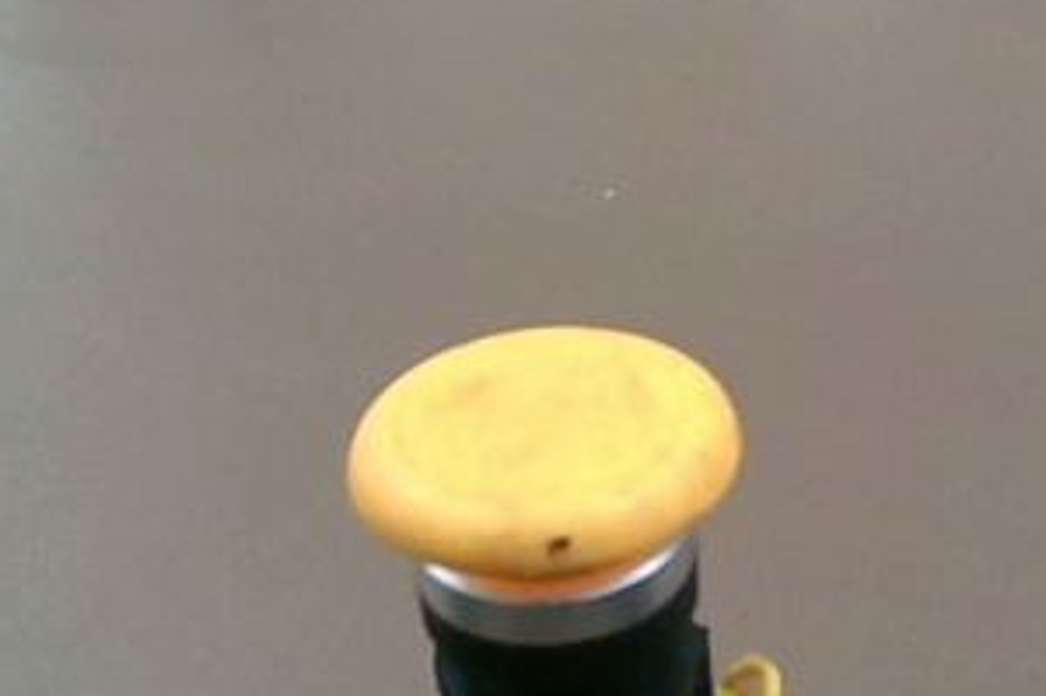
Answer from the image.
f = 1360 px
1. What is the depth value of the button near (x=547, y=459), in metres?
0.127
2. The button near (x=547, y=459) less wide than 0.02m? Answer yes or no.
no
